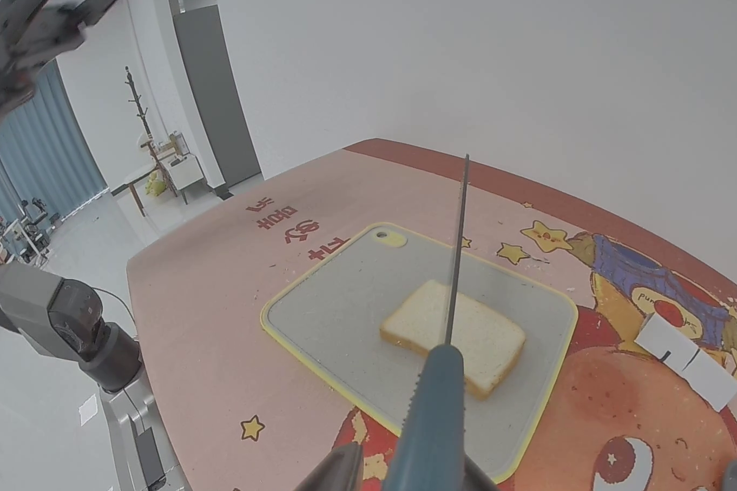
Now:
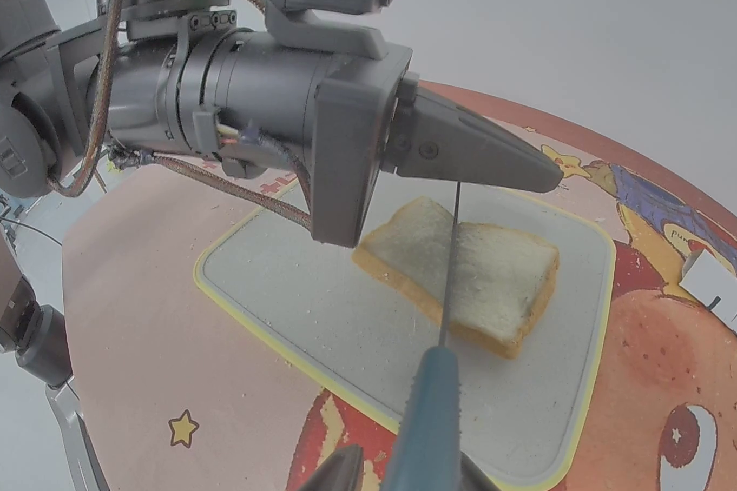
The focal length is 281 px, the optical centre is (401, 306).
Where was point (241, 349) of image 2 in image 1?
[298, 376]
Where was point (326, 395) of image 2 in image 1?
[356, 410]
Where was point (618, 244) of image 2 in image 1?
[583, 309]
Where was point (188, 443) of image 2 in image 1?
[256, 438]
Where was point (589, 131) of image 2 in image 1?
[581, 202]
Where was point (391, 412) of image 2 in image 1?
[399, 423]
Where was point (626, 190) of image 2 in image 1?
[603, 259]
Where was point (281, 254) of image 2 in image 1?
[327, 311]
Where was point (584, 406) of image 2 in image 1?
[530, 429]
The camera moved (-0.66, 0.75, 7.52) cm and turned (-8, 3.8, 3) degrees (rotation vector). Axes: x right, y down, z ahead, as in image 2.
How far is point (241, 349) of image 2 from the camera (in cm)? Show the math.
Same point in image 1: (298, 376)
Lens distortion: too large to triangulate
Estimated depth: about 14.4 cm
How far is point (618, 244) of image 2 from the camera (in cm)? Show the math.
Same point in image 1: (583, 309)
Lens distortion: too large to triangulate
Estimated depth: about 18.6 cm
